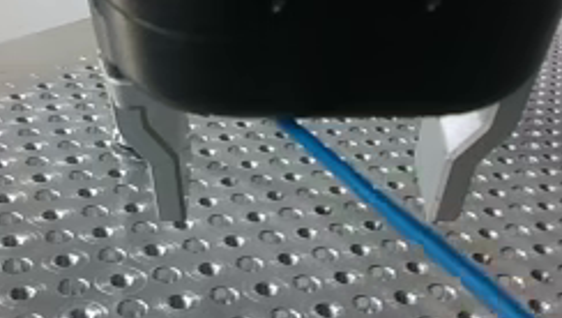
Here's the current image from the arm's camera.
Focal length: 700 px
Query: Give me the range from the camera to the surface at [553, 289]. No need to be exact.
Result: Approximately 0.24 m.
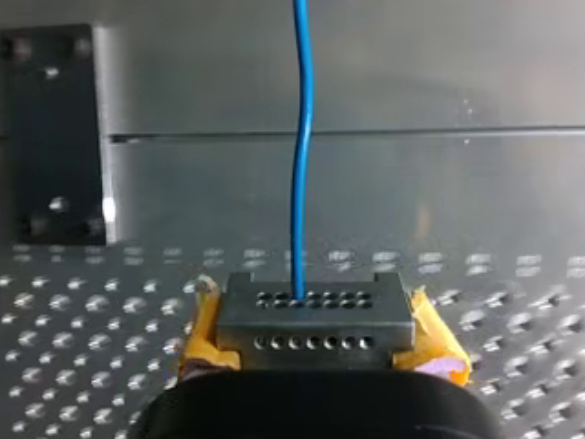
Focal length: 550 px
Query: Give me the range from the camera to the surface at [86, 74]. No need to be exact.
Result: Approximately 0.25 m.
